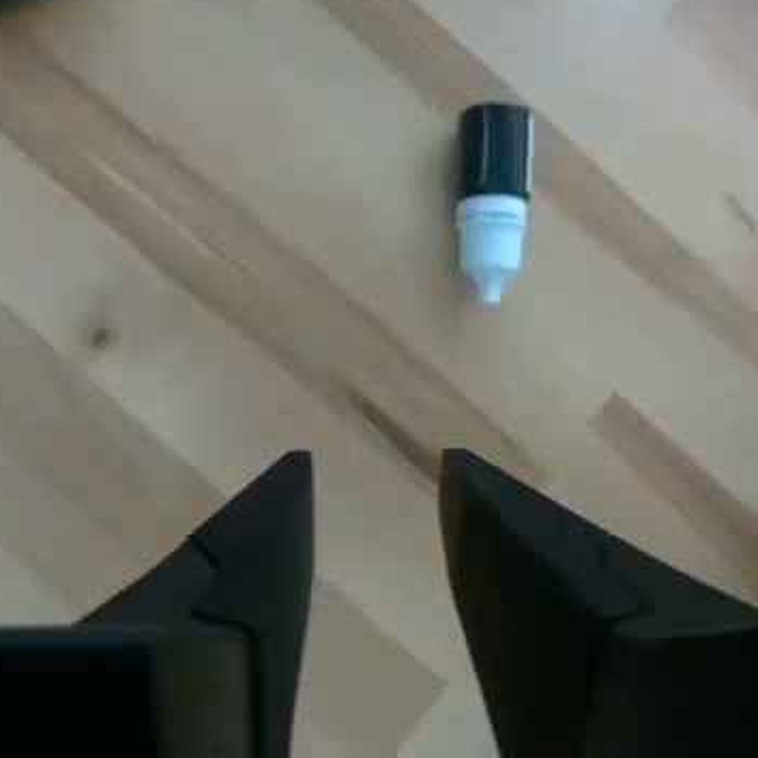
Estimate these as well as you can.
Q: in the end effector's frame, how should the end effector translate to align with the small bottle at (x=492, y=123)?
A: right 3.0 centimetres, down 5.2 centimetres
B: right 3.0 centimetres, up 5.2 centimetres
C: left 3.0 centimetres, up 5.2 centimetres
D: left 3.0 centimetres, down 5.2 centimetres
B: right 3.0 centimetres, up 5.2 centimetres

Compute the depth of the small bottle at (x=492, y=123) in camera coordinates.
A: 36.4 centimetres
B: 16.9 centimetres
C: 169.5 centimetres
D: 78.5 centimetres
B: 16.9 centimetres

